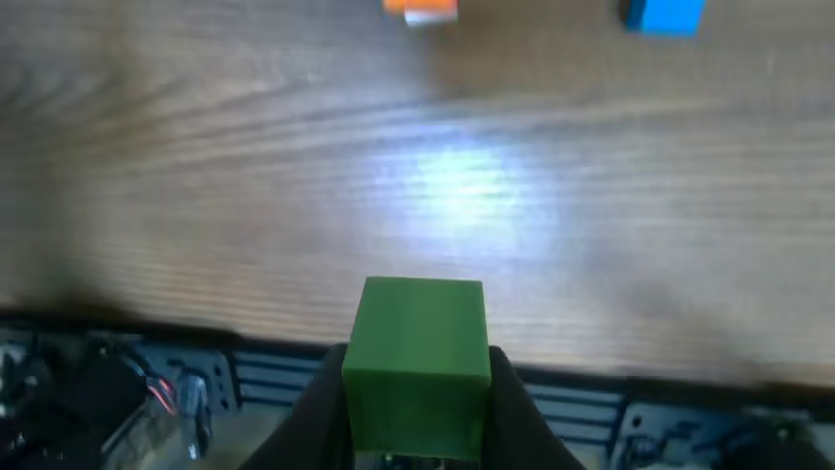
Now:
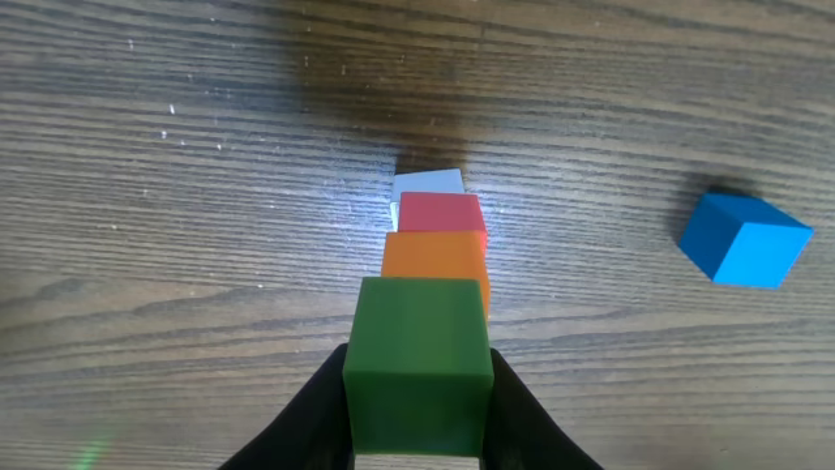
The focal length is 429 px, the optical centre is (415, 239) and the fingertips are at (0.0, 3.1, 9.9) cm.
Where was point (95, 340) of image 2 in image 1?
[191, 134]
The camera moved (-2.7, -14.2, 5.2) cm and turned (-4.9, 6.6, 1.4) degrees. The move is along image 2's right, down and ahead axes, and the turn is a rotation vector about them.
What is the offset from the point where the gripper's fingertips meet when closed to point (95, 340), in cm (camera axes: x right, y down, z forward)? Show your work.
In image 1: (191, 134)
Lens distortion: small
With the camera's turn undone = (191, 134) rotated by (4.9, -6.6, -1.4) degrees = (113, 92)
Shift in y = 92 − 340 = -248 px
Pixels from centre = 92 − 239 = -147 px
Depth = (focal length × move down − pixels from centre × move ahead) / shift = (429 × (-14.2) − (-147) × 5.2) / (-248) = (-6091.8 − (-764.4)) / (-248) = -5327.4 / (-248) = 21.5 cm
Right of the camera ≈ -16.2 cm
Down from the camera ≈ 5.1 cm
From the fingertips = (right, down, depth) − fingertips = (-16.2, 5.1, 21.5) − (0.0, 3.1, 9.9) = (-16.2, 2.0, 11.6) cm
Between the fingers? no
